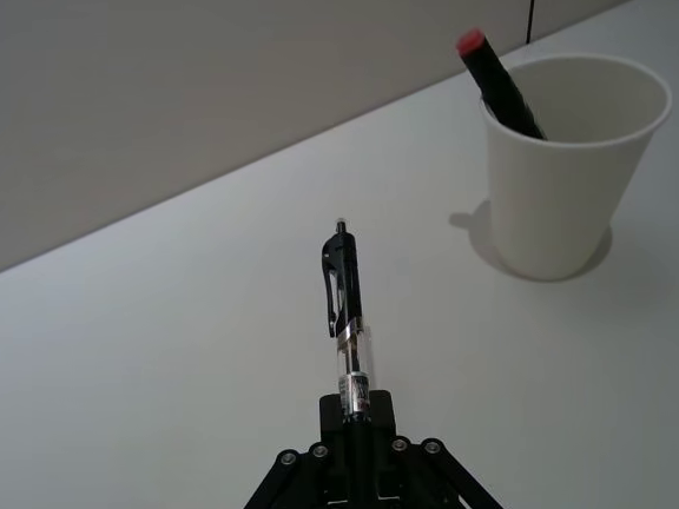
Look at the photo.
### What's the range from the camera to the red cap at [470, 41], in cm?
25.6

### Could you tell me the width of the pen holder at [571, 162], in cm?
9.2

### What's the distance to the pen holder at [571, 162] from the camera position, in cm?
24.3

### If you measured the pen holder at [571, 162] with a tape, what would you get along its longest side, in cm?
13.6

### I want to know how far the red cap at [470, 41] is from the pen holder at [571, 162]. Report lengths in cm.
8.6

